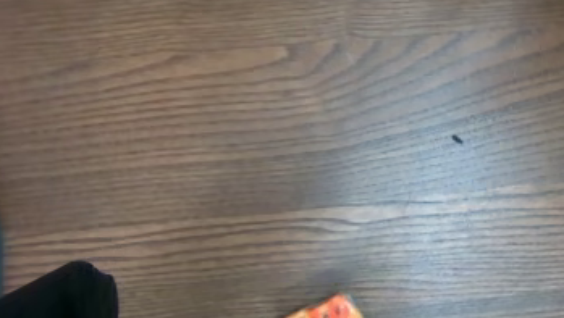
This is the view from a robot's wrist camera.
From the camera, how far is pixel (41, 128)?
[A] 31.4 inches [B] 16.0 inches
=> [B] 16.0 inches
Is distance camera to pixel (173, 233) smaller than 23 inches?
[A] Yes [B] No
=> [A] Yes
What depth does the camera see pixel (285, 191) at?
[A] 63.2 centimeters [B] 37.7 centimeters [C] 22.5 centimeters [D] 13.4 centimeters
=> [B] 37.7 centimeters
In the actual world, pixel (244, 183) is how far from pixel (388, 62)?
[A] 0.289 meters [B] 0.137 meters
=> [B] 0.137 meters
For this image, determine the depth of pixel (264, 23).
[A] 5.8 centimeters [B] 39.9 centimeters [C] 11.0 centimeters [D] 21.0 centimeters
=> [B] 39.9 centimeters
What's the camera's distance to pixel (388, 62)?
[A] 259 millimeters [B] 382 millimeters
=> [B] 382 millimeters
